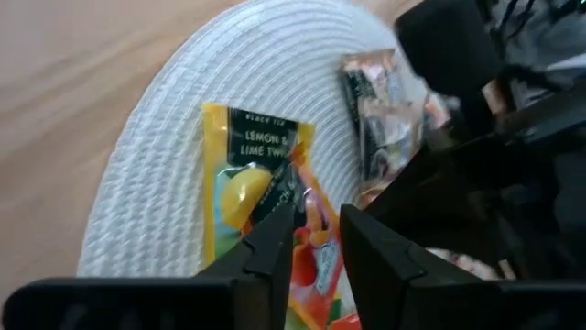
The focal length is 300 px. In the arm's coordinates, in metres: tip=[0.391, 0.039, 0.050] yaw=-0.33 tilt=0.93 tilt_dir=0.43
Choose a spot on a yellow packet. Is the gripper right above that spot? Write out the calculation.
Yellow packet: pixel (240, 174)
Where the gripper would land: (255, 223)
Offset right in the image ≈ -0.012 m
Offset up in the image ≈ 0.021 m
Image right, in the arm's axes = (cos(yaw), sin(yaw)) = (cos(-0.33), sin(-0.33)) = (0.946, -0.324)
Image up, in the arm's axes = (-sin(yaw), cos(yaw)) = (0.324, 0.946)
Move = offset right · image right + offset up · image up = -0.012 · (0.946, -0.324) + 0.021 · (0.324, 0.946) = (-0.005, 0.024) m
Target = tip + move = (0.391, 0.039) + (-0.005, 0.024) = (0.386, 0.063) m
Length of the move = √((-0.005)² + 0.024²) = 0.025 m
Lined up (within 0.02 m)? 0.025 ≥ 0.02, so no
